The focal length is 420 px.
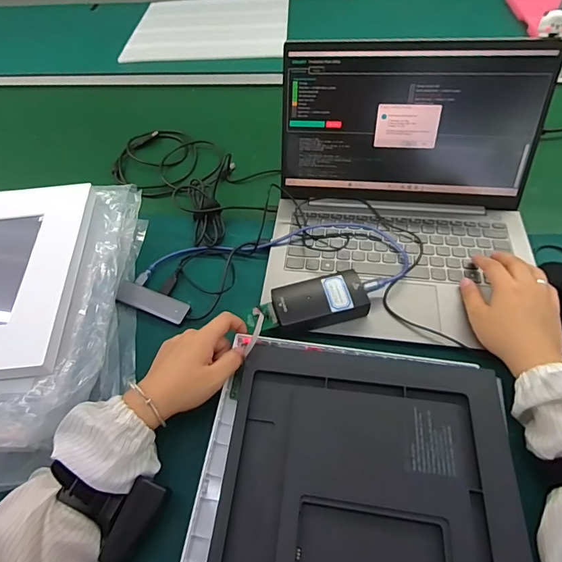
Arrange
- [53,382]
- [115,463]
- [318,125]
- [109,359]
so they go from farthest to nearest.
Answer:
[318,125]
[109,359]
[53,382]
[115,463]

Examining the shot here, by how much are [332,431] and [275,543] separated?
0.103 metres

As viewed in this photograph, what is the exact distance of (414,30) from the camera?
3.312 feet

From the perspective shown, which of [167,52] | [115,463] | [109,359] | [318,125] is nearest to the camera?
[115,463]

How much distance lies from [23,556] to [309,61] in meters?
0.583

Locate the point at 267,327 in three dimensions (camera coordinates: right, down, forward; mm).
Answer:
(-16, 52, 475)

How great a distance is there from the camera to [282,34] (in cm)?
97.9

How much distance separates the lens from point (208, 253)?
0.568 meters

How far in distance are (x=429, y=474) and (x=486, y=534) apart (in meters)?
0.055

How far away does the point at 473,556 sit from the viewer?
0.345m

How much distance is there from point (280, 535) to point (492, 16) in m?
1.199

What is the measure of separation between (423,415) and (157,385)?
0.844ft

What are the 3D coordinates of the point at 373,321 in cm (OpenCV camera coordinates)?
(10.6, 4.7, 49.4)

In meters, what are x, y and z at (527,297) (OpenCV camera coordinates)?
(0.250, 0.016, 0.442)

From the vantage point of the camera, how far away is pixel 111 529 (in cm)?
37.0

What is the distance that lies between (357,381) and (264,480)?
129 millimetres

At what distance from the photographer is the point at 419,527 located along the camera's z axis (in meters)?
0.361

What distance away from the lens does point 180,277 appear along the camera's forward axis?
55.2cm

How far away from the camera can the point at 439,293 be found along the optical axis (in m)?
0.509

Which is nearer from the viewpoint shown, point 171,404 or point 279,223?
point 171,404

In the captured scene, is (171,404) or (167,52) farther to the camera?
(167,52)

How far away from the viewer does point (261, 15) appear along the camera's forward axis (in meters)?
1.041

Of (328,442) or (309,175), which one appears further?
(309,175)
